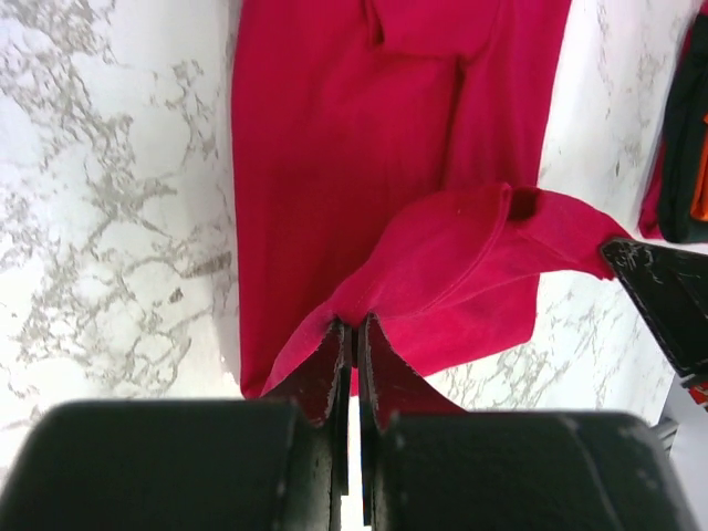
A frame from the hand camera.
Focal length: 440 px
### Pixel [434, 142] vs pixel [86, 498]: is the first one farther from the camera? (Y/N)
Y

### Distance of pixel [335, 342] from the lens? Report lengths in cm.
11.2 centimeters

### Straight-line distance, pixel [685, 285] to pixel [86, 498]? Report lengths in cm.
26.6 centimeters

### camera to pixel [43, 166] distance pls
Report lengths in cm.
17.1 centimeters

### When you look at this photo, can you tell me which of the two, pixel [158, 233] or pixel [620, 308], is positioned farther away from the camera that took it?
pixel [620, 308]

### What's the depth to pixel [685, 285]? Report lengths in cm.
22.0 centimeters

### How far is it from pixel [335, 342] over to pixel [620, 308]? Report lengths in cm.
44.9 centimeters

